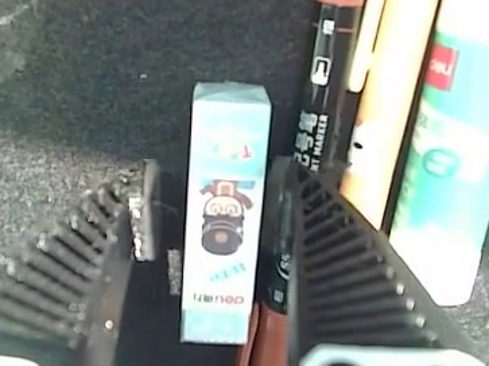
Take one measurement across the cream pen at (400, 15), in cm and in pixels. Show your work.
Physical span ≈ 1.5 cm
Opposite edges: (364, 7), (432, 23)
Span in pixels = sqrt((432 - 364)^2 + (23 - 7)^2) = 70 px
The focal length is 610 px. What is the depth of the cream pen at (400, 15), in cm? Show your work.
Depth = focal length * physical span / span in pixels = 610 * 1.5 / 70 = 13.1 cm
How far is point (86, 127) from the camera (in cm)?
14.6
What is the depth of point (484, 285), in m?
0.158
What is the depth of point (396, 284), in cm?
9.4
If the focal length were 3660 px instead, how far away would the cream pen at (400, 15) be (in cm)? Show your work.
Depth = focal length * physical span / span in pixels = 3660 * 1.5 / 70 = 78.4 cm
